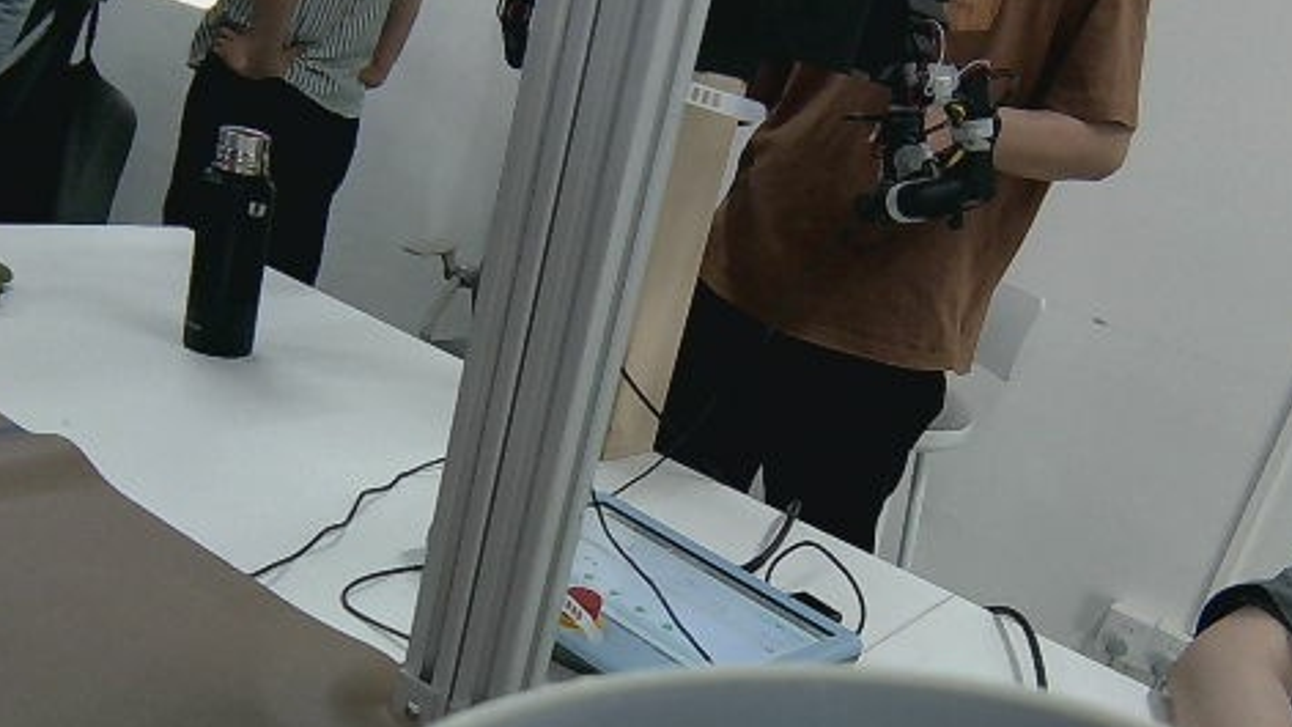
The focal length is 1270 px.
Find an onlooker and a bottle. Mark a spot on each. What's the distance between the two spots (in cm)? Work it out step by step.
Onlooker: pixel (308, 23), depth ≈ 223.1 cm
Bottle: pixel (237, 196), depth ≈ 124.6 cm
Gap across the image ≈ 59.2 cm
Depth gap = 223.1 − 124.6 = 98.5 cm
Straight-line distance = √(gap across the image² + depth gap²) = √(59.2² + 98.5²) = 114.9 cm
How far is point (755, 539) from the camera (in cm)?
121.9
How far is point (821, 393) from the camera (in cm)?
160.9
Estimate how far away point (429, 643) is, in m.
0.592
